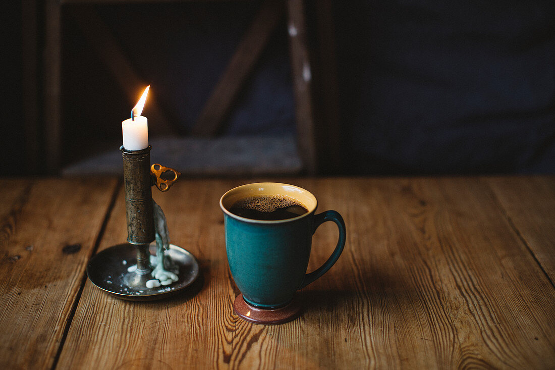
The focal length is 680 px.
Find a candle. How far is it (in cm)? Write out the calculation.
Position in the image: (136, 127)
Opposite edges: (132, 150), (147, 86)
Span in the image = √((147 − 132)² + (150 − 86)²) = 66 px
True span ≈ 5.9 cm
Depth = focal length × true span ÷ span in the image = 680 × 5.9 ÷ 66 = 60.8 cm
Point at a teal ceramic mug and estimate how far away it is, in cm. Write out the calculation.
Position in the image: (274, 246)
Opposite edges: (266, 308), (282, 184)
Span in the image = √((282 − 266)² + (308 − 184)²) = 125 px
True span ≈ 10.9 cm
Depth = focal length × true span ÷ span in the image = 680 × 10.9 ÷ 125 = 59.3 cm
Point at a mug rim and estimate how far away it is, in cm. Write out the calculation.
Position in the image: (268, 221)
Opposite edges: (220, 203), (317, 204)
Span in the image = √((317 − 220)² + (204 − 203)²) = 97 px
True span ≈ 8.7 cm
Depth = focal length × true span ÷ span in the image = 680 × 8.7 ÷ 97 = 61.0 cm
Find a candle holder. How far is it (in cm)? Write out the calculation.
Position in the image: (140, 249)
Opposite edges: (143, 300), (144, 149)
Span in the image = √((144 − 143)² + (300 − 149)²) = 151 px
True span ≈ 14.7 cm
Depth = focal length × true span ÷ span in the image = 680 × 14.7 ÷ 151 = 66.2 cm
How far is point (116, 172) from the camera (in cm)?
97.9
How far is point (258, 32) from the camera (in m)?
1.088
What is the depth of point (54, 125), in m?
0.984
